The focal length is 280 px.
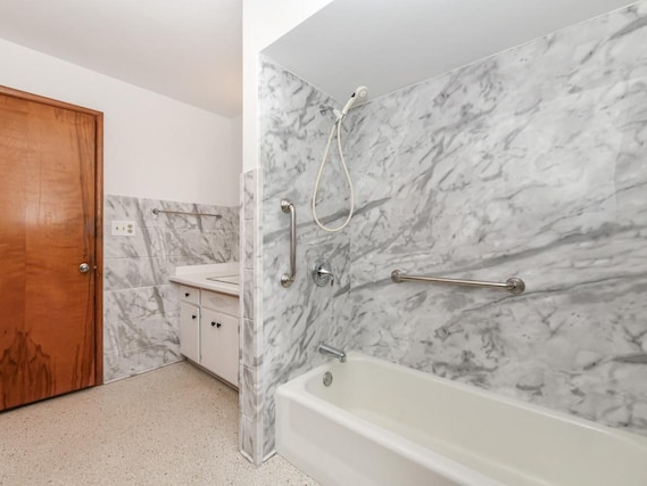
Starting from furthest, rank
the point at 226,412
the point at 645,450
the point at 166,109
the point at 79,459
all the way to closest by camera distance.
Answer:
the point at 166,109 → the point at 226,412 → the point at 79,459 → the point at 645,450

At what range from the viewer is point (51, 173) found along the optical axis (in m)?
1.84

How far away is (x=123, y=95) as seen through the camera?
87.4 inches

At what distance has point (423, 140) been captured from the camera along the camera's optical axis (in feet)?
5.30

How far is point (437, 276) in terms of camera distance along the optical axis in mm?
1572

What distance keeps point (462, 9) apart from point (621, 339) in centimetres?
144

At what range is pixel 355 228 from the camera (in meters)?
1.90

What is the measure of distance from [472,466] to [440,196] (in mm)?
1309

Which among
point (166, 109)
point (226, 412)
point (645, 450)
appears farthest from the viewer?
point (166, 109)

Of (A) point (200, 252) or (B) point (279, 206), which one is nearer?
(B) point (279, 206)

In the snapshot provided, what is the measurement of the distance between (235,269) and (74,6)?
84.3 inches

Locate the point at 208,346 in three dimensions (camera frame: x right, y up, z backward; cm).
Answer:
(-87, -78, -209)

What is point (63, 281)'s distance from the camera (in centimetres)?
189

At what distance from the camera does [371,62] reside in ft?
4.72

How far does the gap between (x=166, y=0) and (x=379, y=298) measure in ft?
6.68

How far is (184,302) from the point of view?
240 centimetres

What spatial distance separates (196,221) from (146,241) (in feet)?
1.57

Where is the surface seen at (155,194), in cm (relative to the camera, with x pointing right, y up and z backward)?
(-145, 42, -239)

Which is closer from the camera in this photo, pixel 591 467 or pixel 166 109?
pixel 591 467

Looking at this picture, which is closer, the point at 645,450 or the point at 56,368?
the point at 645,450

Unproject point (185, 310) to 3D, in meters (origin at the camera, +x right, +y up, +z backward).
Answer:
(-1.18, -0.58, -2.38)

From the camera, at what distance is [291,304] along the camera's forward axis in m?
1.51

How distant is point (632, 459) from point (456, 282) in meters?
0.84
